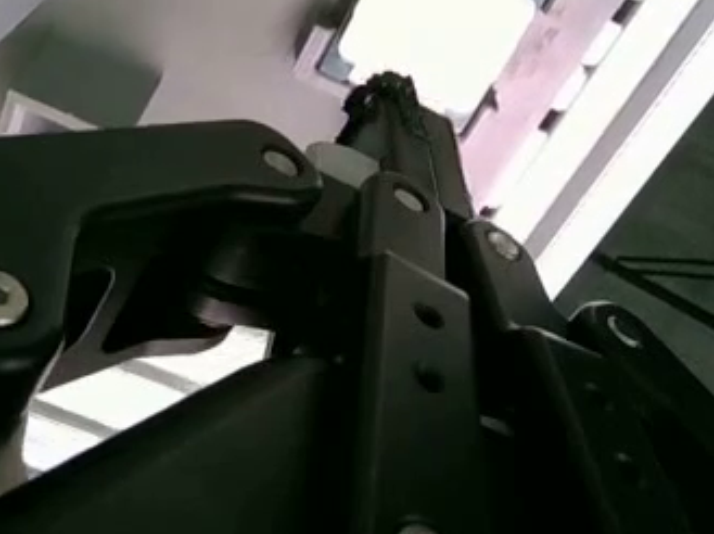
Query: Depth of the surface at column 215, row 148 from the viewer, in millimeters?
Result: Roughly 112 millimeters.
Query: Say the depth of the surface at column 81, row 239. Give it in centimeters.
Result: Estimated at 9.1 centimeters.
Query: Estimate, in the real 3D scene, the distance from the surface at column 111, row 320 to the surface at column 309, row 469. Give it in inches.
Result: Approximately 1.5 inches.
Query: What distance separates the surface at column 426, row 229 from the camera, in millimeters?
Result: 120 millimeters, roughly.
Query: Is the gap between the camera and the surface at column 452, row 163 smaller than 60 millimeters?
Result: no
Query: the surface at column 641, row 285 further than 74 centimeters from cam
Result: yes
